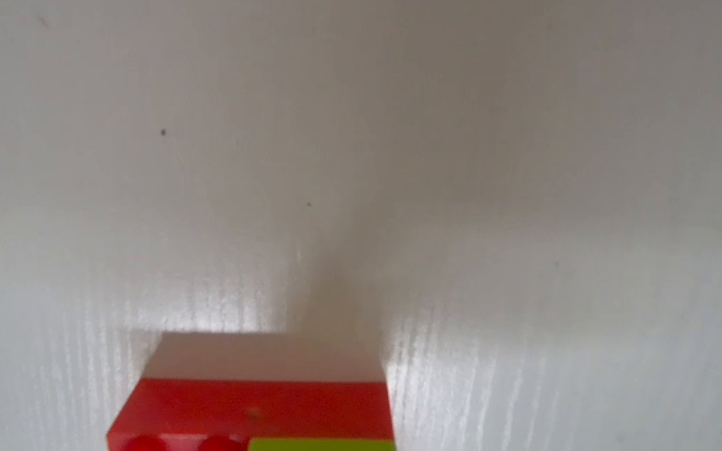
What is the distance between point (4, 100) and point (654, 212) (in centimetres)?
13.8

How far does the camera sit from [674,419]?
0.411 ft

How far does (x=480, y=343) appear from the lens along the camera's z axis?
11.6cm

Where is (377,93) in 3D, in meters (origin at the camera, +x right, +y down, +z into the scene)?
(0.003, -0.025, 0.098)

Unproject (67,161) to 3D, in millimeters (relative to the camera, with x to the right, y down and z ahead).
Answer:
(-62, -13, 94)

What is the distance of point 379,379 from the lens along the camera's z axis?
4.61 inches

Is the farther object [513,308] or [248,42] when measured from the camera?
[513,308]

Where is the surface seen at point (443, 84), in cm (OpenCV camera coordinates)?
(1.6, -2.6, 9.9)

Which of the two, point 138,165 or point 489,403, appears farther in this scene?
point 489,403

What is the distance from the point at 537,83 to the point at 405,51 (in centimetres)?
2.7

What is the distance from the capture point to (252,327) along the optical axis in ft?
0.36

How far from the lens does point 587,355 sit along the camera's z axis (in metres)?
0.12

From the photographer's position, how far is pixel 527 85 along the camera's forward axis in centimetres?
10.0

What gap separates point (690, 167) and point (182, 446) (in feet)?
0.40

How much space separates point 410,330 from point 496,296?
0.02 metres

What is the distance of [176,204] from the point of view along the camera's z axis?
100 millimetres

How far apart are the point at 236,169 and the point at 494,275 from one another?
0.06 meters

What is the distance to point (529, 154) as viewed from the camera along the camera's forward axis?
104mm

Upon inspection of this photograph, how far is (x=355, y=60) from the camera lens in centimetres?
9.6

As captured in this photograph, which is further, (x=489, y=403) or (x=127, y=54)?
(x=489, y=403)
